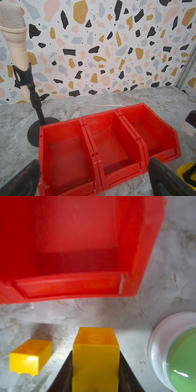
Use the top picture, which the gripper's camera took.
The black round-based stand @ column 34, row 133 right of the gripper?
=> no
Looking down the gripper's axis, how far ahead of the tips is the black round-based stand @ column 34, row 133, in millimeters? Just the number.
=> 227
